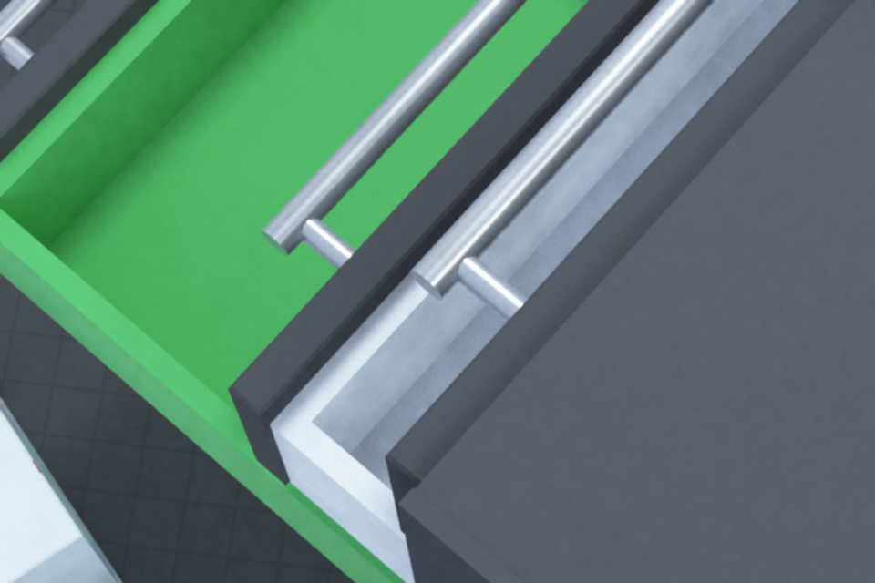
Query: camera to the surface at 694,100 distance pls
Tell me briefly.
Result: Looks like 33.3 inches.
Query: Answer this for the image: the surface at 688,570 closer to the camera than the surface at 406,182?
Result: yes
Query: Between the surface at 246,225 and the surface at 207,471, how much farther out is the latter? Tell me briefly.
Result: About 6.7 inches.
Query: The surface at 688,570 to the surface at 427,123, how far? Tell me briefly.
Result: Straight line: 13.8 inches.
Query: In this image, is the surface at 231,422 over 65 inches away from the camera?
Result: no
